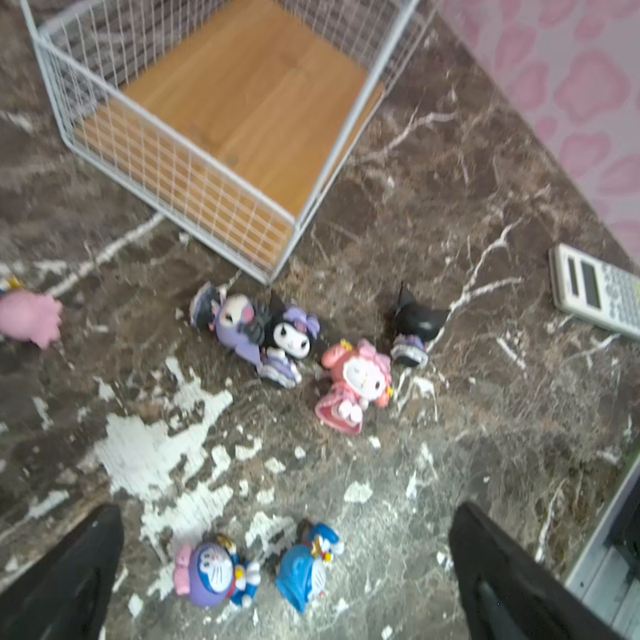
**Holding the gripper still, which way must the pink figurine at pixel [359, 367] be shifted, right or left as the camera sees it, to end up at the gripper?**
left

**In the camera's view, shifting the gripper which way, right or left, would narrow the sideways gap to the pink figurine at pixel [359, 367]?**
right

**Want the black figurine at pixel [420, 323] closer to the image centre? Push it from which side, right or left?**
right

